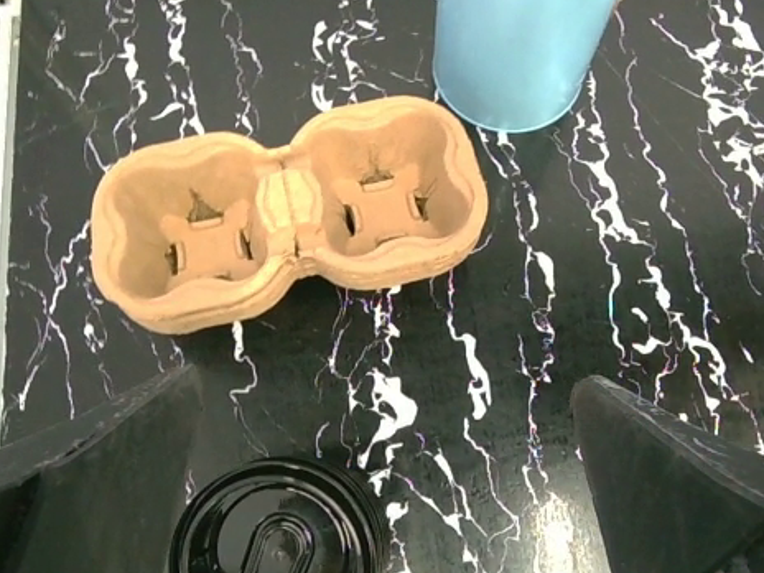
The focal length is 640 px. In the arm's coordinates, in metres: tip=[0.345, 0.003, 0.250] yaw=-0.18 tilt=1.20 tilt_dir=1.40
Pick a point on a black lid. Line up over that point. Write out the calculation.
Black lid: at (277, 565)
Going straight down, the gripper lands at: (397, 475)
Gap right in the picture: about -0.052 m
Gap up in the picture: about -0.047 m
Picture right, in the arm's axes = (cos(yaw), sin(yaw)) = (cos(-0.18), sin(-0.18)) = (0.984, -0.179)
Picture up, in the arm's axes = (-sin(yaw), cos(yaw)) = (0.179, 0.984)
Move = gap right * picture right + gap up * picture up = -0.052 * (0.984, -0.179) + (-0.047) * (0.179, 0.984) = (-0.060, -0.037) m
Target = tip + move = (0.345, 0.003) + (-0.060, -0.037) = (0.285, -0.034) m
Distance to move = sqrt((-0.060)^2 + (-0.037)^2) = 0.070 m
Lined up to begin with (within 0.02 m)? 0.070 >= 0.02, so no
